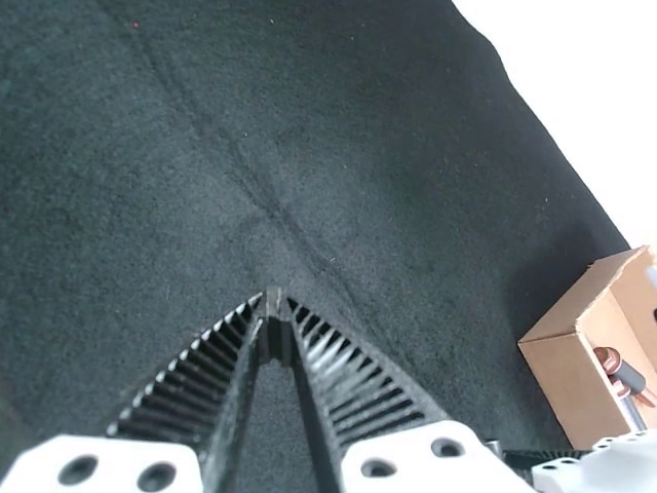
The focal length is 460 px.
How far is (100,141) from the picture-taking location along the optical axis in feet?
0.87

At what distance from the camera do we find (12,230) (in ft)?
0.74

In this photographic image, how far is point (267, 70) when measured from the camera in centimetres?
34.9

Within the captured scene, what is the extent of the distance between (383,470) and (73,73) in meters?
0.28

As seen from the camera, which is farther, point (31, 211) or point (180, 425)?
point (31, 211)

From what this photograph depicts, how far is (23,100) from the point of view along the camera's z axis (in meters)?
0.25

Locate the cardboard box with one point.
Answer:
(585,359)

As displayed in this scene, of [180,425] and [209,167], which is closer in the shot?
[180,425]

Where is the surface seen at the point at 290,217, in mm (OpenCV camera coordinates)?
(-27, -19, 311)

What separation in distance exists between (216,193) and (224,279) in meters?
0.06

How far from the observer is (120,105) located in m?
0.28

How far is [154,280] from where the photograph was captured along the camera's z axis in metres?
0.25

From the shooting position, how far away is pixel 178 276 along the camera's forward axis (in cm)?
26.1

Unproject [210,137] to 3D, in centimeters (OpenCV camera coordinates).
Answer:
(-7.7, -7.0, 30.1)

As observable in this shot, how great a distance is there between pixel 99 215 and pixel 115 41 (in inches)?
4.67

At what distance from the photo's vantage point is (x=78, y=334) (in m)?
0.23

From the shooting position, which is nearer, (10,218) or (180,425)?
(180,425)

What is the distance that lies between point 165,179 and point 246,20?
0.531ft
